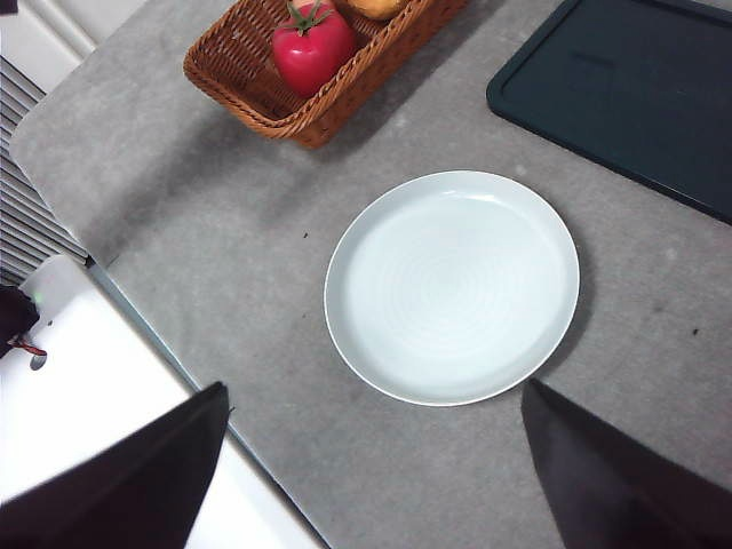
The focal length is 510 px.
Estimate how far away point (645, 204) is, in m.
0.366
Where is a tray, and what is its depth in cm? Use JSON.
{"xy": [629, 93], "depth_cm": 40.3}
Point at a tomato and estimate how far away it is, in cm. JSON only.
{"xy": [310, 48], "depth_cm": 46.2}
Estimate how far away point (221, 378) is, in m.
0.421
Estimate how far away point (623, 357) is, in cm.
32.9
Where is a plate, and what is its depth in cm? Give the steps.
Pixel: (451, 287)
Opposite edges: (324, 288), (579, 288)
Size in pixels = 579 - 324 = 255 px
Physical size: about 18.5 cm
Depth = focal length * physical size / size in pixels = 510 * 18.5 / 255 = 37.0 cm
